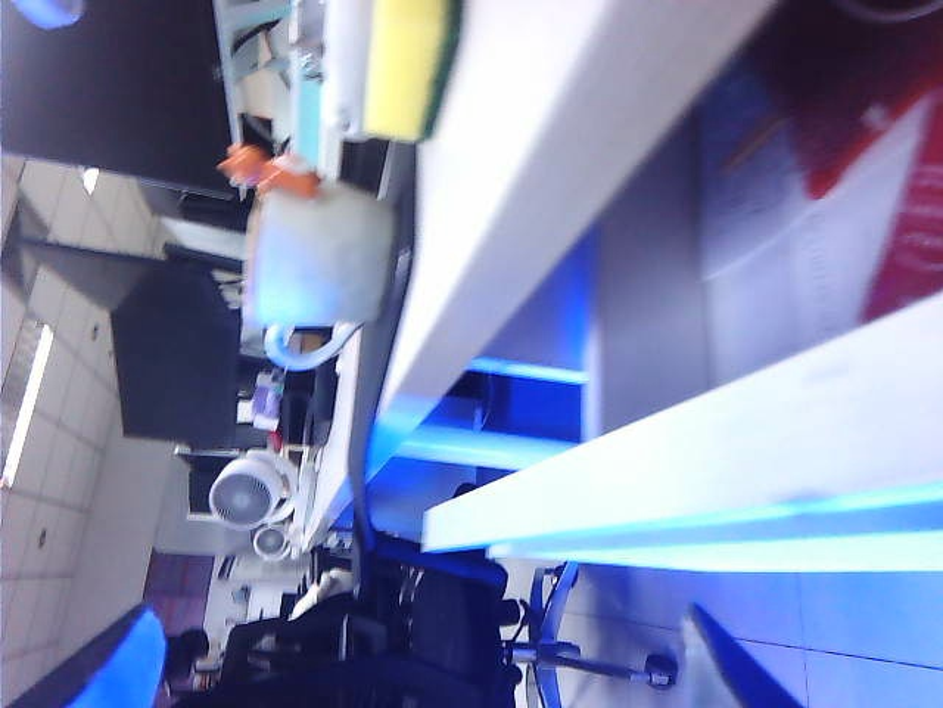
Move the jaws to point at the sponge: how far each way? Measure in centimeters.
2.0 to the left, 4.9 up
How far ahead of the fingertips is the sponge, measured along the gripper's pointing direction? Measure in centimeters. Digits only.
21.2
